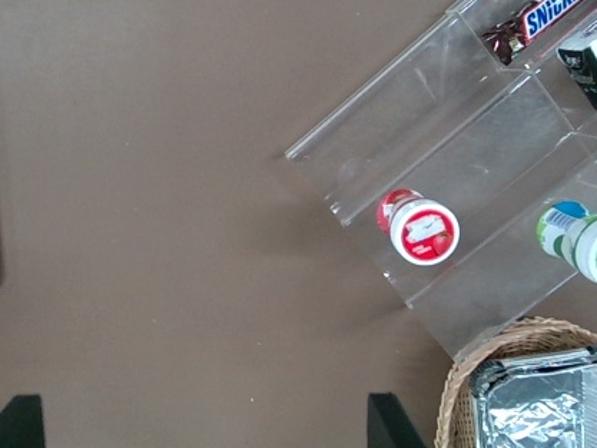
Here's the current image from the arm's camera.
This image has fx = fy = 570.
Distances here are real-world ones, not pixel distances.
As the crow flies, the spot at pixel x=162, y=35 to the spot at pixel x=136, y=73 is 49 mm.
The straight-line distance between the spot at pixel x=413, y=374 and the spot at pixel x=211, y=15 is 466 mm.
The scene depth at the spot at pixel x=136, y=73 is 582 mm.
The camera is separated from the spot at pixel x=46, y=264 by 625 mm.
